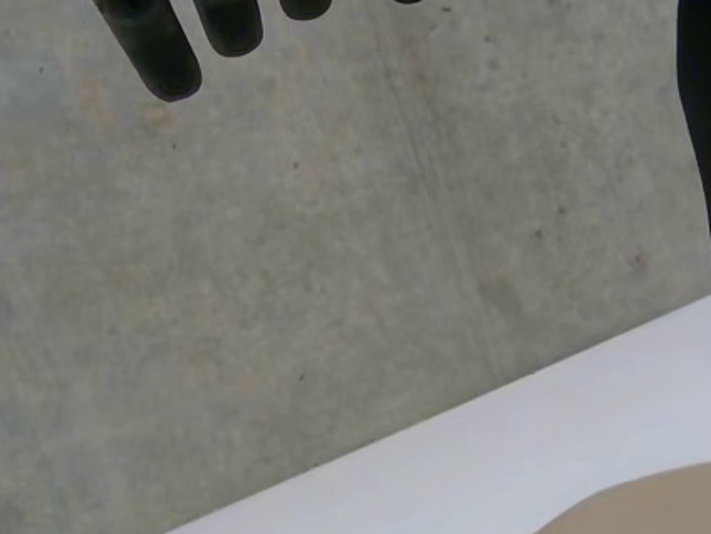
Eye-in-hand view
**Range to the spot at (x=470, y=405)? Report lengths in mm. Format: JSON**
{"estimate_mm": 746}

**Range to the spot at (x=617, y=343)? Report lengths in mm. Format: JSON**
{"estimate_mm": 754}

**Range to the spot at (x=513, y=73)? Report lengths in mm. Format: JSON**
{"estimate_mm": 730}

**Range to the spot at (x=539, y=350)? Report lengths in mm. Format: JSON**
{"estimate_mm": 767}

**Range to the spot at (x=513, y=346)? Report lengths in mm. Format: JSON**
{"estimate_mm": 763}

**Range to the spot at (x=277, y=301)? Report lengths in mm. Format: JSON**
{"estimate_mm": 722}

